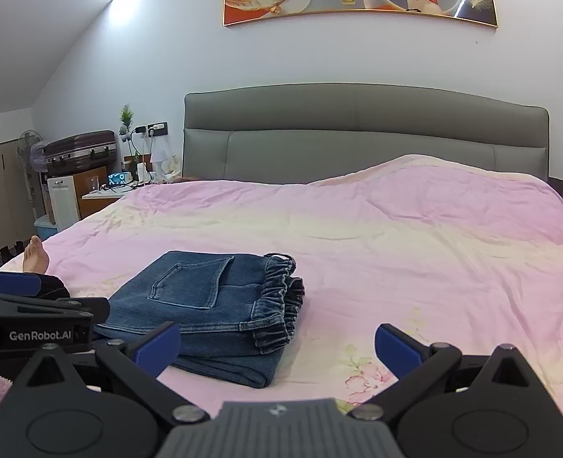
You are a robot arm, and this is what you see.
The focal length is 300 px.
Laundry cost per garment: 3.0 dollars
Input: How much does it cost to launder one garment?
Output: 3.0 dollars
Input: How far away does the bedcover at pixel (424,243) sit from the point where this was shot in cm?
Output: 68.4
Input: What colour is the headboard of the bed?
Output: The headboard is grey.
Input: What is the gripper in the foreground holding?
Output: Nothing, it's empty.
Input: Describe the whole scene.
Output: A bedroom is seen from just above a large bed with a pale pink and cream cover and a padded headboard. Folded denim clothing lies on the bed, and parts of robot grippers show in the foreground and at the left edge. Behind the bed are a small plant, wall sockets, a suitcase and a fan, with part of a picture high on the wall.
